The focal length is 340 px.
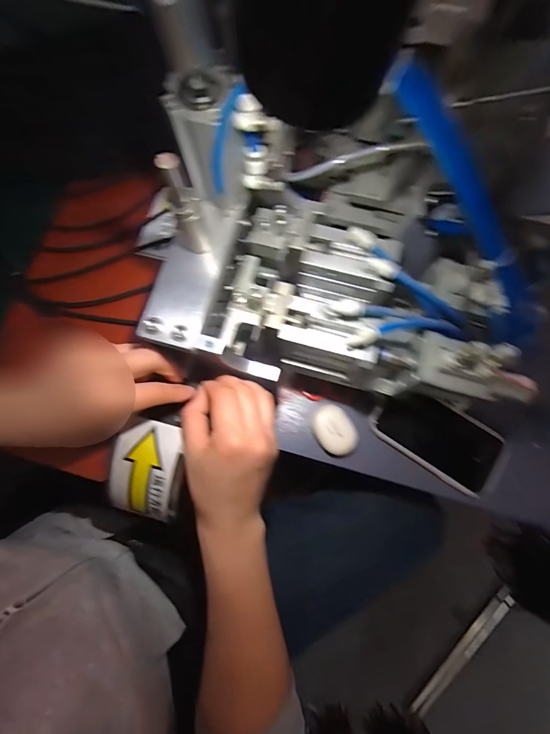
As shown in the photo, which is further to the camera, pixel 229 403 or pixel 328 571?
pixel 328 571

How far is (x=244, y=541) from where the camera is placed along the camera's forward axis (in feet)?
0.865

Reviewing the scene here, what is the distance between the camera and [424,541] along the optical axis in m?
0.445

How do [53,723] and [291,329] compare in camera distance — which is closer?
[53,723]

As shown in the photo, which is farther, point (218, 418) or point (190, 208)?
point (218, 418)

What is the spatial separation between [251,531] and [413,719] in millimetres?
710

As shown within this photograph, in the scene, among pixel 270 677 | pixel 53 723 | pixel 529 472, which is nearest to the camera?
pixel 53 723

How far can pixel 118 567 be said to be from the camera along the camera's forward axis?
298mm

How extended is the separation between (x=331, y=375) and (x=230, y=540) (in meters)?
0.172

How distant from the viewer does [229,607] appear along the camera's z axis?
262mm

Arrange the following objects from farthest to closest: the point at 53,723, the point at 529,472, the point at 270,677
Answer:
the point at 529,472 → the point at 270,677 → the point at 53,723

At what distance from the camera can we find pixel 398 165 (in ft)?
1.015

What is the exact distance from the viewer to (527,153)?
212 mm

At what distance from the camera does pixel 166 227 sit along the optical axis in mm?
349

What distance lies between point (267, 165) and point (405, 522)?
0.451m

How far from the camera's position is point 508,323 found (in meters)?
0.300

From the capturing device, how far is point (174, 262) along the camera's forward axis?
0.845ft

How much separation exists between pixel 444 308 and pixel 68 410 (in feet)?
1.044

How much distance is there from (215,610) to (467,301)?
0.322 metres

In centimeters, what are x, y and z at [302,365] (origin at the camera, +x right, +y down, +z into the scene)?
(2.7, -0.2, 33.7)

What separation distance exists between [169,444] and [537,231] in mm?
364

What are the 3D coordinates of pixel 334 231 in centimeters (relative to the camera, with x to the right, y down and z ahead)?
(5.2, -11.9, 29.9)

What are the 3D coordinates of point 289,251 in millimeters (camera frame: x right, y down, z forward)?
(13, -98, 289)
